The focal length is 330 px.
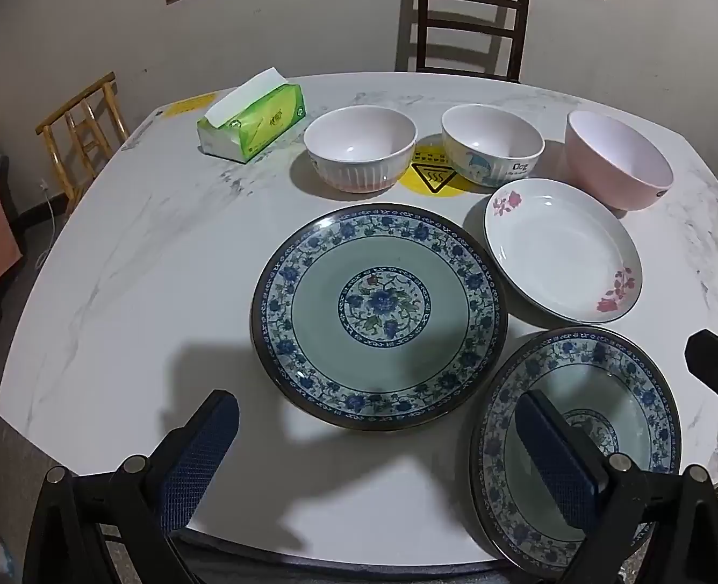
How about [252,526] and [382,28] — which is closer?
[252,526]

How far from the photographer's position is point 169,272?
30.8 centimetres

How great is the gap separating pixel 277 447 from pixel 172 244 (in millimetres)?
250

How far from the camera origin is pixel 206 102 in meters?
0.54

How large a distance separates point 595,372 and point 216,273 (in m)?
0.35

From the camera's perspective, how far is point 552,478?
2.71 inches

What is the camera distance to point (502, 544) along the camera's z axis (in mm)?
146

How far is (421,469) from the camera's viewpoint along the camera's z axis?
0.650 feet

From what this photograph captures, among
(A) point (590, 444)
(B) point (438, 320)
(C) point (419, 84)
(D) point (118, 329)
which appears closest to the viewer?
(A) point (590, 444)

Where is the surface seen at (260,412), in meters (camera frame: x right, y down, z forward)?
(-0.074, 0.089, 0.227)

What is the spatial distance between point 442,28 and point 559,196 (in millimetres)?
948

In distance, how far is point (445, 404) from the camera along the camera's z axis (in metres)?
0.20

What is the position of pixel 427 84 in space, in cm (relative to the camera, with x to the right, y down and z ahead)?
(11.6, -36.7, 49.2)

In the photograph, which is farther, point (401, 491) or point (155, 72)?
point (155, 72)

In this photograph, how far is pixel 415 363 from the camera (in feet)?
0.77

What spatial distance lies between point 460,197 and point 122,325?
0.38 meters

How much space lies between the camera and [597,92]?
894 millimetres

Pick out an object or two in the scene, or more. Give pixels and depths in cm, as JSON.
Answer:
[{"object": "flat plate", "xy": [379, 316], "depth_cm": 25.7}]
